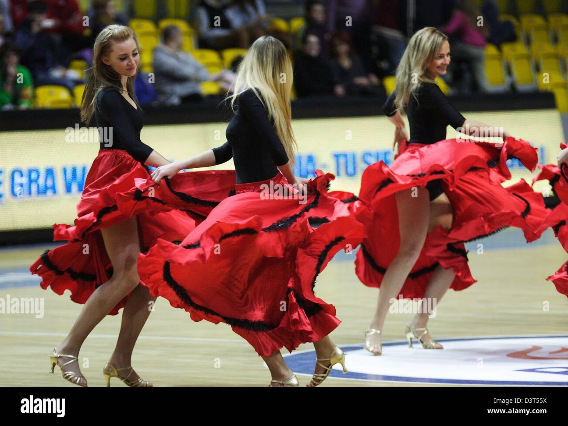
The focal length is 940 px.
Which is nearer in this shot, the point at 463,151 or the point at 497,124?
the point at 463,151

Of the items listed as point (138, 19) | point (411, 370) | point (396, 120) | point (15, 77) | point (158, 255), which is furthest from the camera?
point (138, 19)

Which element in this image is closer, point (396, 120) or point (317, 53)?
point (396, 120)

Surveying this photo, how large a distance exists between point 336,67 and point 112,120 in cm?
804

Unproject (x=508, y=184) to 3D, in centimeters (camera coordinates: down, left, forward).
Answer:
(-35, -274, 1156)

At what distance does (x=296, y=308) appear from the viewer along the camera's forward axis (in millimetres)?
4234

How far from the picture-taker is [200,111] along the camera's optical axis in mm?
10859

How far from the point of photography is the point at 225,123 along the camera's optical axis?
1085 centimetres

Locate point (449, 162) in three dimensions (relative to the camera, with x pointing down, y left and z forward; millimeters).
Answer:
(-293, -959, 5473)

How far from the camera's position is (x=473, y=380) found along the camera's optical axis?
456 centimetres

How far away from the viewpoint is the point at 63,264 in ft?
15.9

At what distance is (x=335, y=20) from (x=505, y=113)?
269cm

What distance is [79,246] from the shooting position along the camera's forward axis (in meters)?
4.82

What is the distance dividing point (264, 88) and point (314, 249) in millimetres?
777

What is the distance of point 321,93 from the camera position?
12.0m

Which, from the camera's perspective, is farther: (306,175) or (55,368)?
(306,175)

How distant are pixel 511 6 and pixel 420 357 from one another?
468 inches

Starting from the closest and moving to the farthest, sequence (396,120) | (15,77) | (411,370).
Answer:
(411,370), (396,120), (15,77)

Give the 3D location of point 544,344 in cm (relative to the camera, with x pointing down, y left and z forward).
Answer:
(77, -153, 554)

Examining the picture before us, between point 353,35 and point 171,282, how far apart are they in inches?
369

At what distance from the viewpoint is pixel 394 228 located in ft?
18.9

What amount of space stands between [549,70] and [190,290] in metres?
11.7
